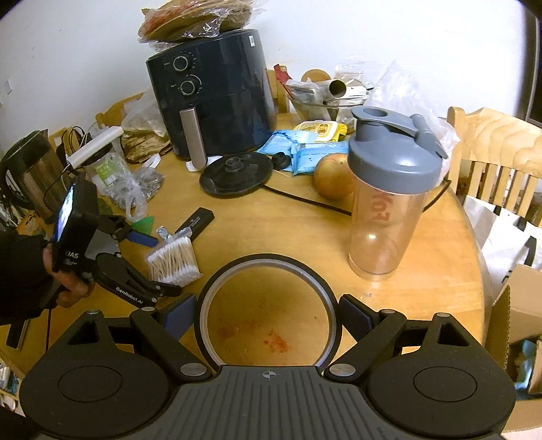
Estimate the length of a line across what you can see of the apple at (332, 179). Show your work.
True size ≈ 7.3 cm
Opposite edges: (325, 155), (339, 199)
Size in the image = √((339 - 325)² + (199 - 155)²) = 46 px
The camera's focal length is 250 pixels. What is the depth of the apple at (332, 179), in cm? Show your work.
Distance = focal length × true size / size in the image = 250 × 7.3 / 46 = 39.7 cm
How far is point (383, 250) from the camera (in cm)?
25.7
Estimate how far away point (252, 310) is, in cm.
30.1
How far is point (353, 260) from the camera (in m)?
0.308
